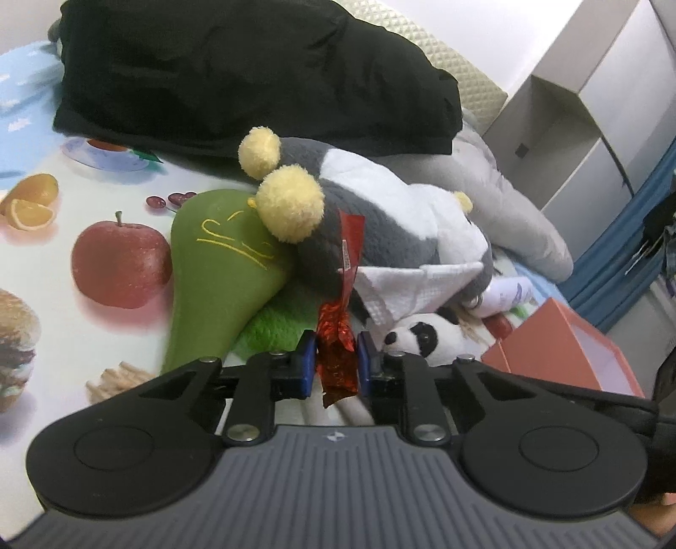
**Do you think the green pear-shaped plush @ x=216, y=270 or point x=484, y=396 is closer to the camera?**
point x=484, y=396

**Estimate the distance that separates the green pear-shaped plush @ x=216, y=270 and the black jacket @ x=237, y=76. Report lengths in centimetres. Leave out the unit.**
24.0

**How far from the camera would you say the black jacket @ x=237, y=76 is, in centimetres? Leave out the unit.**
29.2

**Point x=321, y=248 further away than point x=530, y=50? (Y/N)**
N

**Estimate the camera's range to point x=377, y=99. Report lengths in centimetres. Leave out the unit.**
37.0

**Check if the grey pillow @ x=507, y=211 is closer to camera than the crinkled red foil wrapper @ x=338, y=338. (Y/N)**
N

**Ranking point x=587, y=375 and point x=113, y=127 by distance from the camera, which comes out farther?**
point x=113, y=127

